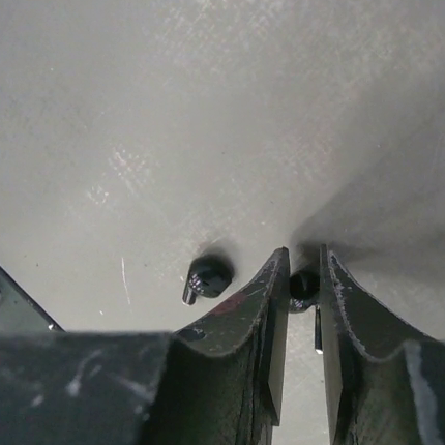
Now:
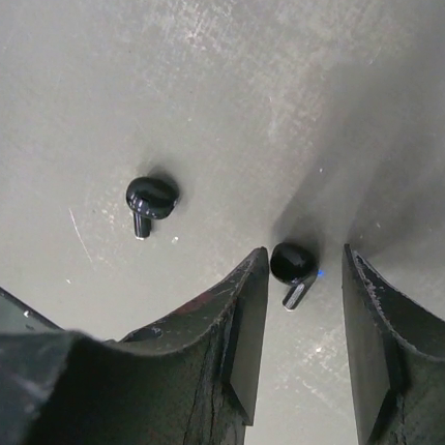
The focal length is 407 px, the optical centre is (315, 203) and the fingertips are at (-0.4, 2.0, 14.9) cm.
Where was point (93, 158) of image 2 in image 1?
[159, 224]
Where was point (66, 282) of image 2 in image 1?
[99, 312]
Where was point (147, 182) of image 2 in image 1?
[209, 266]
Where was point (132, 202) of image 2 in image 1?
[192, 280]
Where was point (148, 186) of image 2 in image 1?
[209, 270]
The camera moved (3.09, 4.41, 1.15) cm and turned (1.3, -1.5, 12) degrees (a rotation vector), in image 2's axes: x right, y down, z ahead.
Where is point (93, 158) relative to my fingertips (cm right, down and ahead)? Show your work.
In image 1: (159, 224)
Lens distortion: small
Without the rotation = (159, 224) rotated by (-1.3, 1.5, -12) degrees = (179, 264)
Shift in y = 264 - 158 = 106 px
Pixels from centre = 264 - 203 = 61 px
Depth = (focal length * move down - pixels from centre * move ahead) / shift = (407 * 4.41 - 61 * 1.15) / 106 = (1794.87 - 70.15) / 106 = 1724.72 / 106 = 16.3 cm
Right of the camera = (x - centre x) * depth / focal length = (93 - 315) * 16.3 / 407 = -8.9 cm
Down from the camera = (y - centre y) * depth / focal length = (158 - 203) * 16.3 / 407 = -1.8 cm
Offset = (right, down, depth) - fingertips = (-8.9, -1.8, 16.3) - (-0.4, 2.0, 14.9) = (-8.5, -3.8, 1.4) cm
Is that point where the fingertips would close? no
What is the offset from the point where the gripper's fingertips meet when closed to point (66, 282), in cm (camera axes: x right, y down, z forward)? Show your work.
In image 1: (99, 312)
Lens distortion: small
Without the rotation = (99, 312) rotated by (-1.3, 1.5, -12) degrees = (139, 362)
Shift in y = 362 - 282 = 80 px
Pixels from centre = 362 - 203 = 159 px
Depth = (focal length * move down - pixels from centre * move ahead) / shift = (407 * 4.41 - 159 * 1.15) / 80 = (1794.87 - 182.85) / 80 = 1612.02 / 80 = 20.2 cm
Right of the camera = (x - centre x) * depth / focal length = (66 - 315) * 20.2 / 407 = -12.4 cm
Down from the camera = (y - centre y) * depth / focal length = (282 - 203) * 20.2 / 407 = 3.9 cm
Offset = (right, down, depth) - fingertips = (-12.4, 3.9, 20.2) - (-0.4, 2.0, 14.9) = (-12.0, 1.9, 5.3) cm
Is that point where the fingertips would close? no
